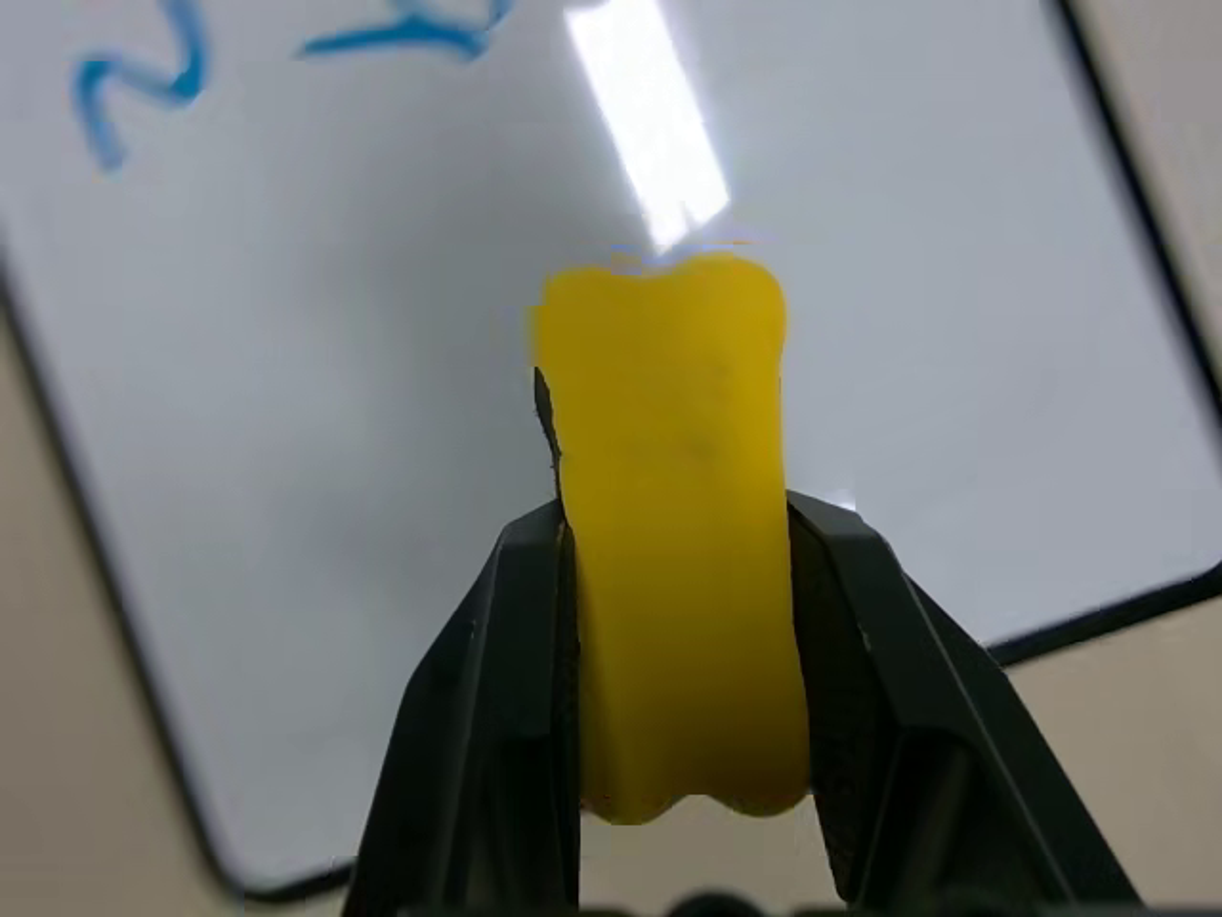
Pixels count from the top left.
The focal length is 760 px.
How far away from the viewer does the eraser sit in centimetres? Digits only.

7.9

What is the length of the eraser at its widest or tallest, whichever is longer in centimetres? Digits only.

5.7

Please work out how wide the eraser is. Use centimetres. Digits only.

2.3

